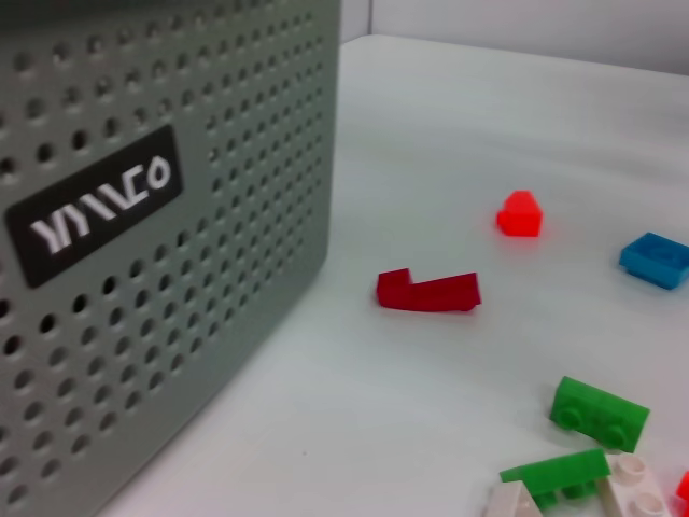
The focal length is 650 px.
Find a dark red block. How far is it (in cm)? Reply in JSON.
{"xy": [455, 293], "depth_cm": 30.9}
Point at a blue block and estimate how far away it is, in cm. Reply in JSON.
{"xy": [657, 259], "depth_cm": 34.0}
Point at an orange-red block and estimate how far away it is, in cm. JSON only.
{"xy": [520, 218], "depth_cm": 37.9}
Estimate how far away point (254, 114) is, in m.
0.225
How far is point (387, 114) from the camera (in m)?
0.572
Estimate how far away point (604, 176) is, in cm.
46.5
